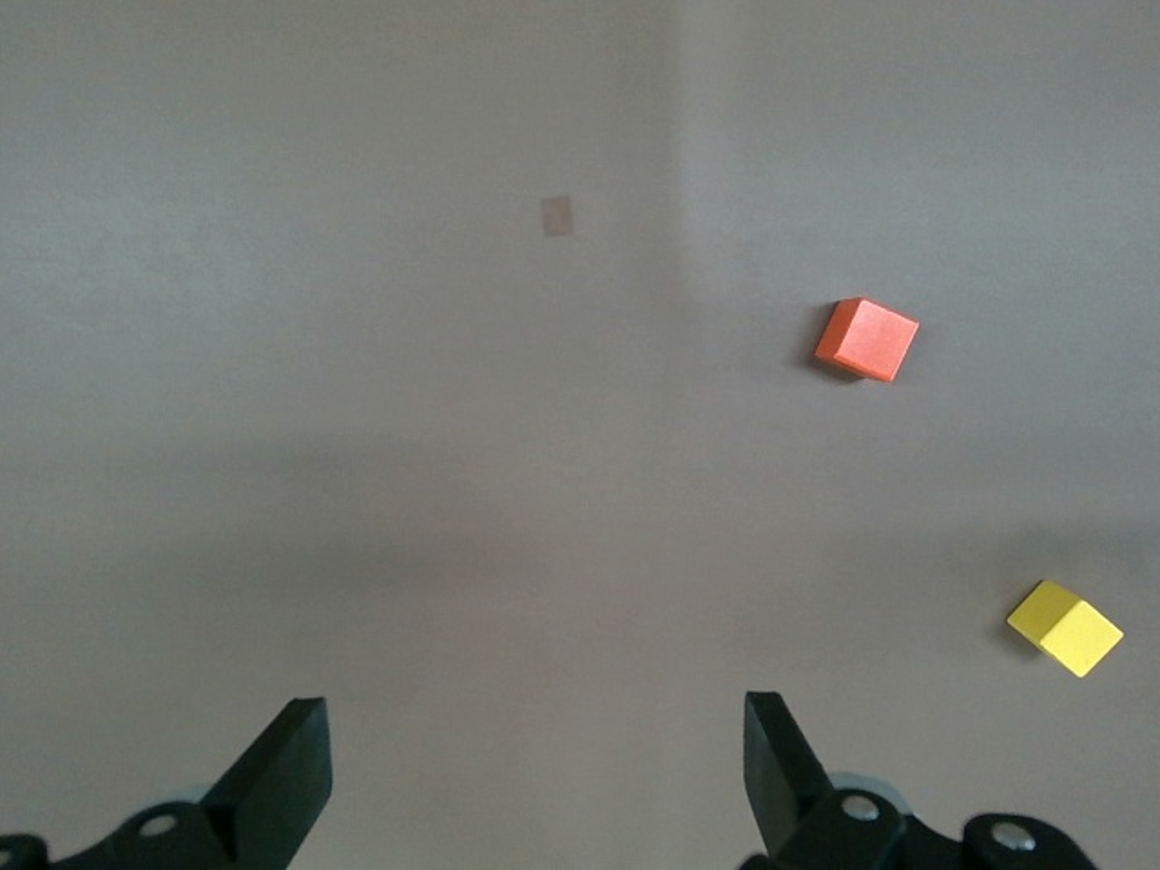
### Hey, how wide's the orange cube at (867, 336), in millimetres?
59 mm

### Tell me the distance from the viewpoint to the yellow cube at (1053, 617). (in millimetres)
562 mm

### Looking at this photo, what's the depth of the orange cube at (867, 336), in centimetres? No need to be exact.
52 cm

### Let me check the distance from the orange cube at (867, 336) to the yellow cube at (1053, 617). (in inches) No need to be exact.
11 in

